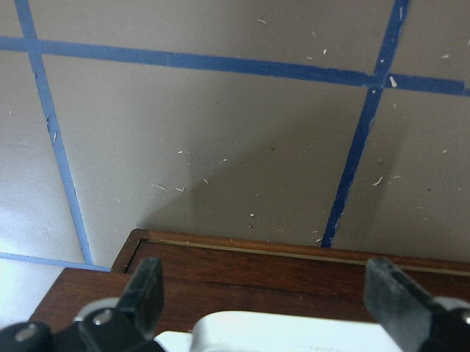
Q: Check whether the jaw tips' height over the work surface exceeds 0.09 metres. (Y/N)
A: Y
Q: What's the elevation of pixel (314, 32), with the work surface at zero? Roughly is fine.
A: about 0.00 metres
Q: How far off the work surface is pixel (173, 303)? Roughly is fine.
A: about 0.08 metres
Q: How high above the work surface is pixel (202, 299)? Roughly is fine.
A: about 0.07 metres
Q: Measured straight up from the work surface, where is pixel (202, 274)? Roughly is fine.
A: about 0.05 metres
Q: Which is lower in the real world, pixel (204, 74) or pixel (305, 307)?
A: pixel (204, 74)
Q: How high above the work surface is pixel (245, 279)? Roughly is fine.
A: about 0.05 metres
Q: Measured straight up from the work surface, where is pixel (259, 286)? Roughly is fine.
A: about 0.05 metres
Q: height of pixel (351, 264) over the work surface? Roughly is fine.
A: about 0.02 metres
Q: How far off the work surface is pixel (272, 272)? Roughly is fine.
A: about 0.04 metres
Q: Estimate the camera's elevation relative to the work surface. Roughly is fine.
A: about 0.23 metres
